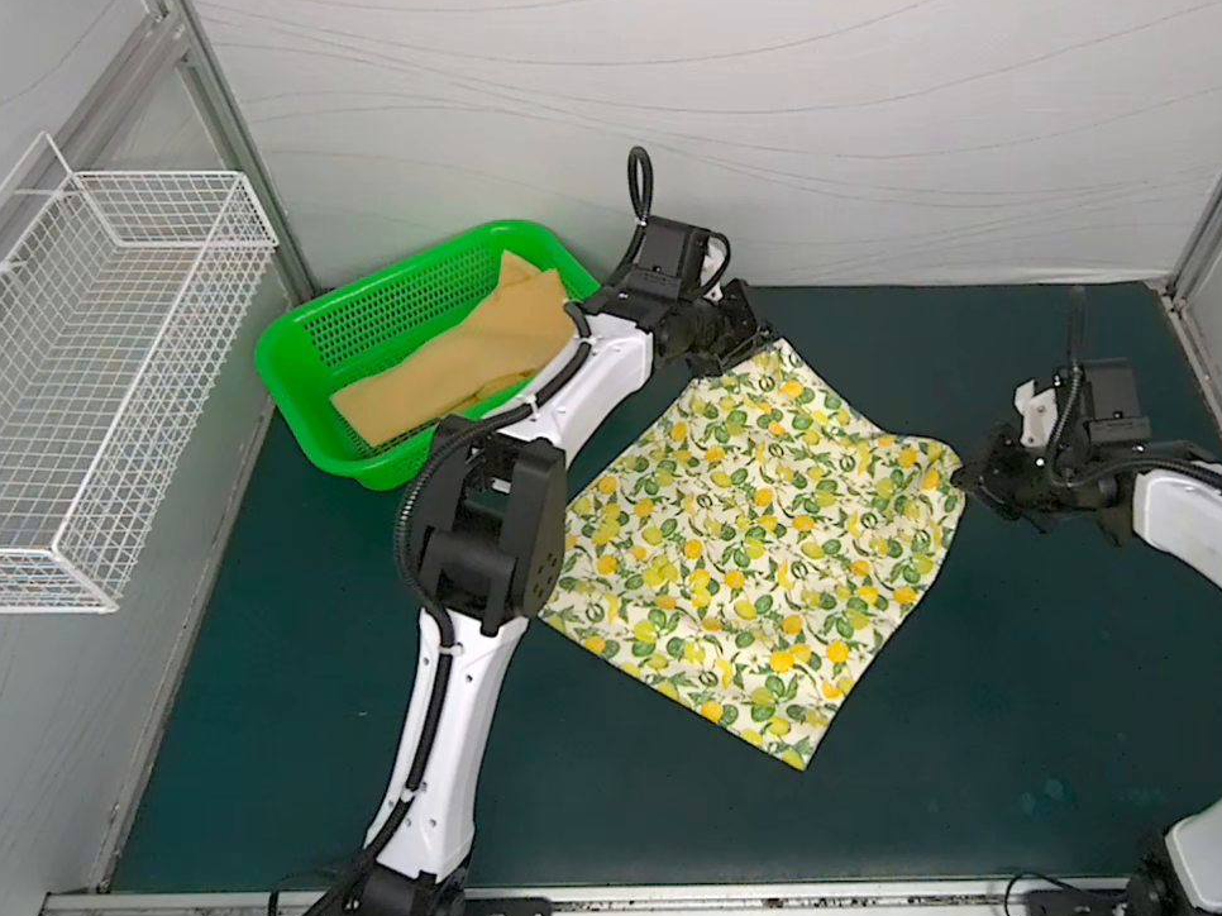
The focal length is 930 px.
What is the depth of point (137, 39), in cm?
91.3
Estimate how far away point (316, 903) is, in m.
0.649
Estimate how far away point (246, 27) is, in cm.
97.6
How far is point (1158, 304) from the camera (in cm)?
124.9
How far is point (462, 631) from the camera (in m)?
0.631
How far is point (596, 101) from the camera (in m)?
1.065
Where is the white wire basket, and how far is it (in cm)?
(28, 424), 70.2 cm
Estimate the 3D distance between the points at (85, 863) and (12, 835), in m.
0.119
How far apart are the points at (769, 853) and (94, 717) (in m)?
0.618
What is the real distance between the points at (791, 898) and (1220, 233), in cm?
94.3
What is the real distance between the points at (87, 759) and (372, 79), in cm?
72.4
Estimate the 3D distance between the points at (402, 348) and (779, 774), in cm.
67.3
